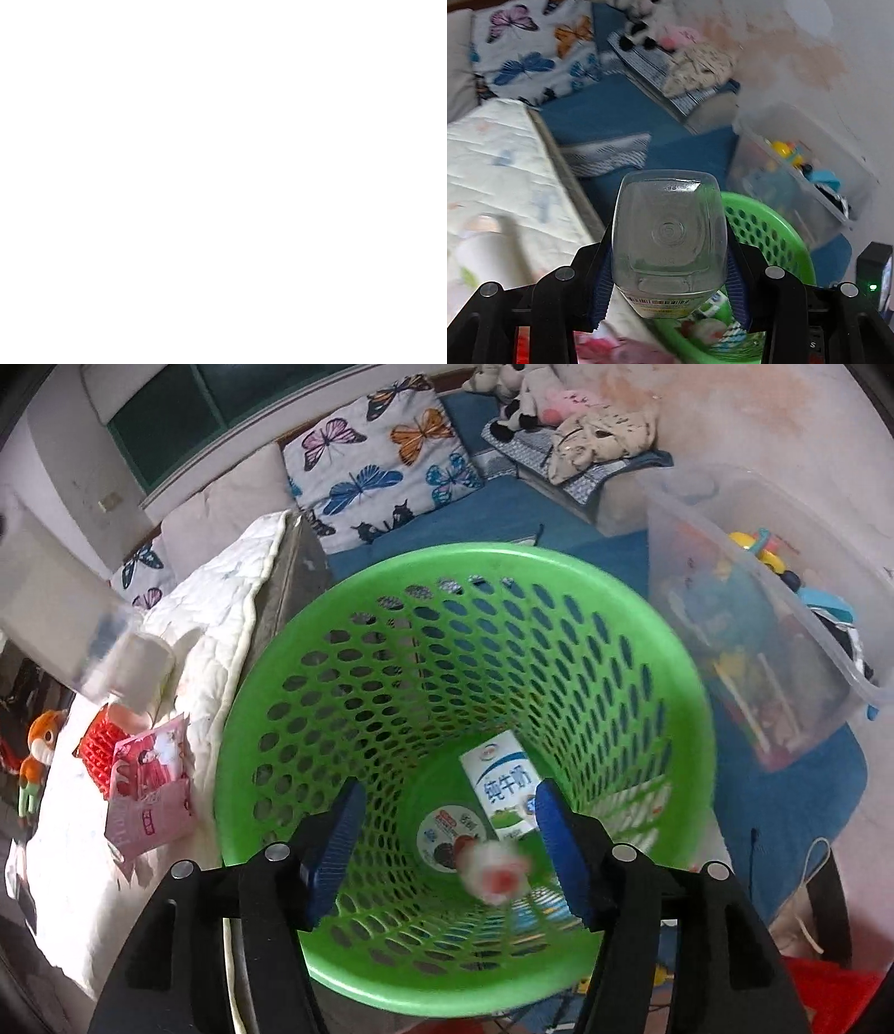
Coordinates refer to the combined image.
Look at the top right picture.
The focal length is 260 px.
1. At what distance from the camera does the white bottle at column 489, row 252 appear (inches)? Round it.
Looks like 8 in.
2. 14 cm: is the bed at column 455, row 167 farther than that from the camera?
Yes
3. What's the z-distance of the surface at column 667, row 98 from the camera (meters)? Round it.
That's 0.99 m.
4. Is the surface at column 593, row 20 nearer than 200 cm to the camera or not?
Yes
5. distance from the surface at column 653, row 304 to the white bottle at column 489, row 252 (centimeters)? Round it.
I'd say 21 cm.
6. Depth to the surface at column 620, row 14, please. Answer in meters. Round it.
It's about 1.10 m away.
